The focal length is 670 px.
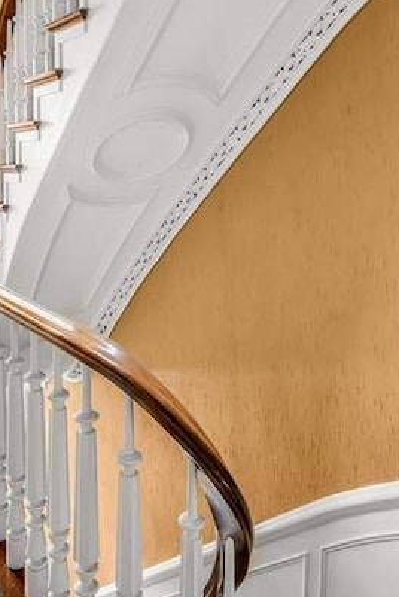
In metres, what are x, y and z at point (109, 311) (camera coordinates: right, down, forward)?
(-0.48, 0.05, 3.58)

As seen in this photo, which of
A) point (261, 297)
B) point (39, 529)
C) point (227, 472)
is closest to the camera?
point (227, 472)

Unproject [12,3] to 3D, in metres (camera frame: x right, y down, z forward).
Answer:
(-0.84, -1.32, 2.79)

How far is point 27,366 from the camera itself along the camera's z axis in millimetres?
1818

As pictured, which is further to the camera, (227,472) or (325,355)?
(325,355)

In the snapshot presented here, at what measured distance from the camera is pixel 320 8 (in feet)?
7.20

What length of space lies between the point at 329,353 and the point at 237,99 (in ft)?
3.30

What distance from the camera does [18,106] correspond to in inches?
110

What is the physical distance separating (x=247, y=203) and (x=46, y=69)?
1012 mm

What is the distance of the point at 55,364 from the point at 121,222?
5.13 ft

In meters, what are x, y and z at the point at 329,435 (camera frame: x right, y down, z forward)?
(0.46, 0.47, 2.68)

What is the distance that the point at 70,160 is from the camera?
251 centimetres

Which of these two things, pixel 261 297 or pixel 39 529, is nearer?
pixel 39 529

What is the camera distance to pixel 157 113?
2.47m

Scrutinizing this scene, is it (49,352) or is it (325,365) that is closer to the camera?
(49,352)

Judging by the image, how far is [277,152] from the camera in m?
2.68

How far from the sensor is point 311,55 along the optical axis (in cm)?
236

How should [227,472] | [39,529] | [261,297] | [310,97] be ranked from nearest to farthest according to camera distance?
[227,472] → [39,529] → [310,97] → [261,297]

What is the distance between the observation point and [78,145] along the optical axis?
244 centimetres

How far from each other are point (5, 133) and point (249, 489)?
1887 mm

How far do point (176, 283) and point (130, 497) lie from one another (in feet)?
6.45

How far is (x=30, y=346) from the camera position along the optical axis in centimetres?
173

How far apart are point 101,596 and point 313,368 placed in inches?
64.8
